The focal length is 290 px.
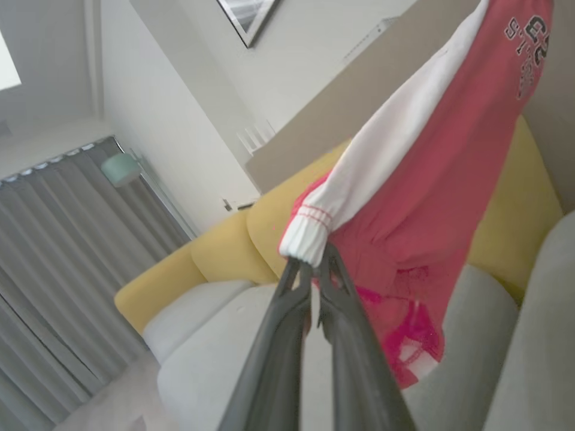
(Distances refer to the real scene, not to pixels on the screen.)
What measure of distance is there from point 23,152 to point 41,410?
7.546 ft

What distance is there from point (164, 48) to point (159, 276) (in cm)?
162.5

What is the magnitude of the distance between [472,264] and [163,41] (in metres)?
1.88

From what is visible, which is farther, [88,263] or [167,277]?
[88,263]

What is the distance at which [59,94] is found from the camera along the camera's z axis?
264.6 centimetres

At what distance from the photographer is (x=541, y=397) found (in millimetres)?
261

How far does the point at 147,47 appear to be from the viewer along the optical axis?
5.854ft

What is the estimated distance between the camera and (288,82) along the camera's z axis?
1.53 m

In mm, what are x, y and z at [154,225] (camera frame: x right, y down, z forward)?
(-1432, 110, 3283)

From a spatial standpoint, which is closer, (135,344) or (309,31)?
(309,31)

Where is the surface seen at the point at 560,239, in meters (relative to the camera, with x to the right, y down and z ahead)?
(0.471, 0.041, 0.454)

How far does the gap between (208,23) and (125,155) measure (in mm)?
1577

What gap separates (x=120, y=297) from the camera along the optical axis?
2342 millimetres

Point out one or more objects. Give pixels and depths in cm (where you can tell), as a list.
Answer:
- yellow cushions (230, 246): 166.2 cm
- sweatshirt (439, 197)

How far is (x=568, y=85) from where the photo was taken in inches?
22.90

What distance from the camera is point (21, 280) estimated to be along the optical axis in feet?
8.70

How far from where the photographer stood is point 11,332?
2.52 m

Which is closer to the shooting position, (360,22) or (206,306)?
(360,22)
